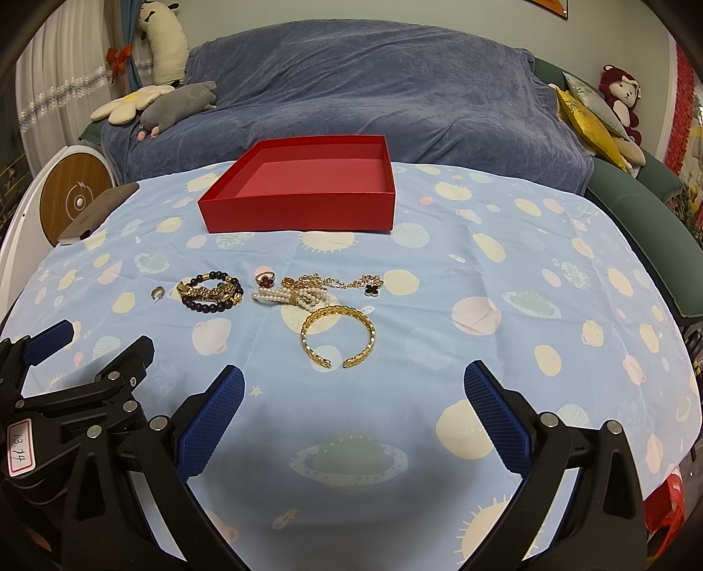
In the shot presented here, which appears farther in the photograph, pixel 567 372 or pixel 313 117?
pixel 313 117

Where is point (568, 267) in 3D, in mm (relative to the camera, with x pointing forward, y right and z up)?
(279, 293, 24)

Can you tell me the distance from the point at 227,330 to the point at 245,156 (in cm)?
32.5

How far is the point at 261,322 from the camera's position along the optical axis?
0.223 metres

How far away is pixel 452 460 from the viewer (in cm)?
14.4

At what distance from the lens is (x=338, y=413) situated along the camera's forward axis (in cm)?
17.2

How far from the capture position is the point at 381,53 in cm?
92.5

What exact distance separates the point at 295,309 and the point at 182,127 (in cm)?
115.3

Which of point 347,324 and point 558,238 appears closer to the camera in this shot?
point 347,324

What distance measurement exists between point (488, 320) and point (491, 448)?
0.117m

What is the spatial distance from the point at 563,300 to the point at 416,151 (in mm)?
739

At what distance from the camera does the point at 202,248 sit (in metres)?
0.295

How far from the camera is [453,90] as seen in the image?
0.954 meters

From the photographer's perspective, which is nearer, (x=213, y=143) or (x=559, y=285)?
(x=559, y=285)

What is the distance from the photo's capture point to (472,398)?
0.329 ft

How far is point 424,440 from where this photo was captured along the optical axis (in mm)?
157

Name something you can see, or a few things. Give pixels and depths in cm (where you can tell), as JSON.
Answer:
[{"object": "red-stone ring", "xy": [265, 278]}, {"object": "gold chain", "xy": [211, 293]}, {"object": "gold cuff bangle", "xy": [337, 336]}, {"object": "empty red box", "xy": [299, 213], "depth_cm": 29.5}, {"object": "brown flat case", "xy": [99, 211]}, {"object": "small silver ring", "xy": [157, 293]}]

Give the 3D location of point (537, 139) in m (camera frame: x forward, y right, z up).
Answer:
(0.767, 0.735, 0.577)
